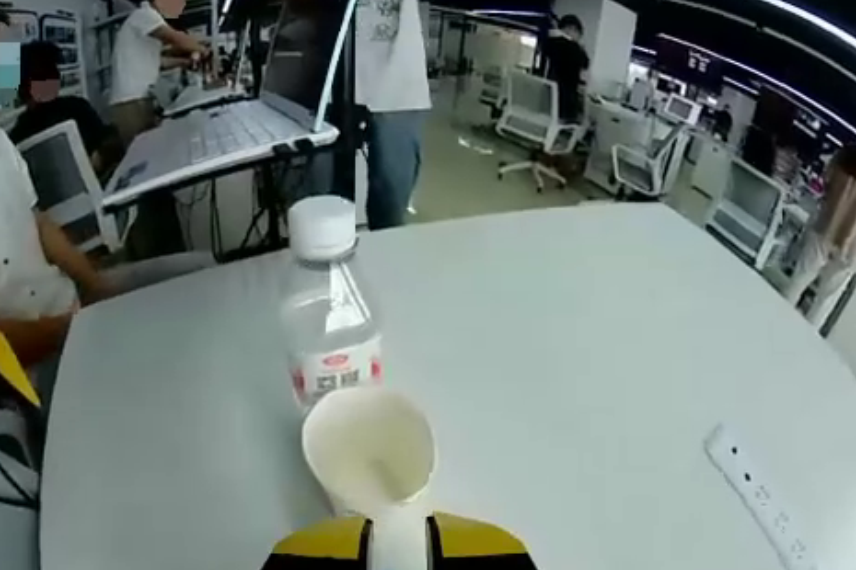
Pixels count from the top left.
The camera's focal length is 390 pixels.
1. Across, is the bottle bigger than 0.08 m? True or false?
False
2. So how far away from us is the bottle in this picture, in m? Tell me briefly.
Roughly 0.18 m.
